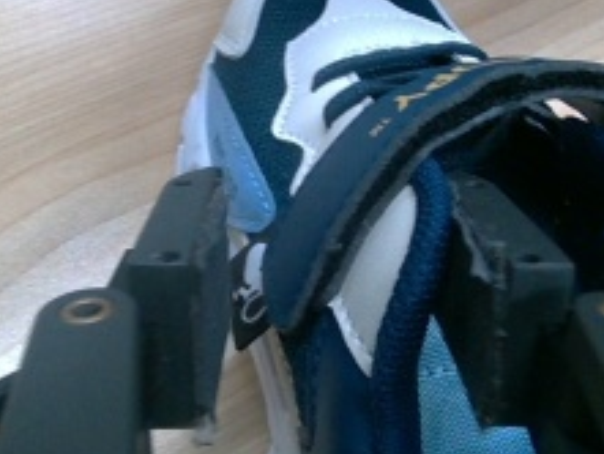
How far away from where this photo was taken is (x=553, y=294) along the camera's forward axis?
0.074 meters

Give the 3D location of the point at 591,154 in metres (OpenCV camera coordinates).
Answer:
(0.053, -0.013, 0.110)

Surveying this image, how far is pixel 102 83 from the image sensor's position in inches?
7.55

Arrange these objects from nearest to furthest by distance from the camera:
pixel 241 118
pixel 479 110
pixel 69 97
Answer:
pixel 479 110 → pixel 241 118 → pixel 69 97

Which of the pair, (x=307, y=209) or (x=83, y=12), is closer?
(x=307, y=209)

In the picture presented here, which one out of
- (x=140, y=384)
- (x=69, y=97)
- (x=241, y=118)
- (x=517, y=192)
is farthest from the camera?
(x=69, y=97)

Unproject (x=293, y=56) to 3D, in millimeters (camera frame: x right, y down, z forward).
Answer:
(-2, -44, 151)

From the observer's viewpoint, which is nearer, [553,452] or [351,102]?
[553,452]

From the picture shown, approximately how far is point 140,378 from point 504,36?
21.9cm

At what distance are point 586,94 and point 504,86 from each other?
0.057 ft

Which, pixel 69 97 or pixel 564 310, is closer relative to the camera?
pixel 564 310

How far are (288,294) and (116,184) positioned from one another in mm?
108

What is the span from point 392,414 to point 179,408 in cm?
3.0

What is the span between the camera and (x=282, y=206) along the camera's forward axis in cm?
11.2

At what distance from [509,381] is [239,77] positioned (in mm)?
102

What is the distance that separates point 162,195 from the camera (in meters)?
0.098

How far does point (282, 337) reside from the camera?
0.301 feet

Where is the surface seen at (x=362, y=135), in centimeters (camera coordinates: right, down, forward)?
(0.9, -1.4, 9.0)

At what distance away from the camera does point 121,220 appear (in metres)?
0.173

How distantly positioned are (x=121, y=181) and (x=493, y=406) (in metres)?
0.133

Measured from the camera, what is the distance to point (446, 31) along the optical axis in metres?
0.160

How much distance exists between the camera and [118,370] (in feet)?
0.207

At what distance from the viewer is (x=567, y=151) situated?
114mm
